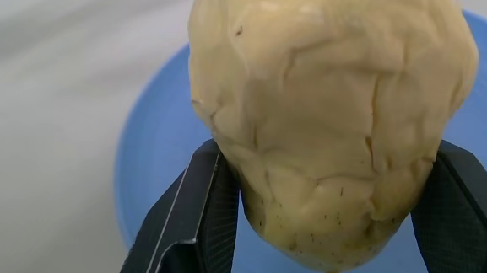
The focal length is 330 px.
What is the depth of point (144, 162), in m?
0.17
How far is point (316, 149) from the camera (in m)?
0.06
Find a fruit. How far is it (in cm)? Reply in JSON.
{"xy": [331, 97], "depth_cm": 5.6}
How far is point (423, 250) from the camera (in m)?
0.08
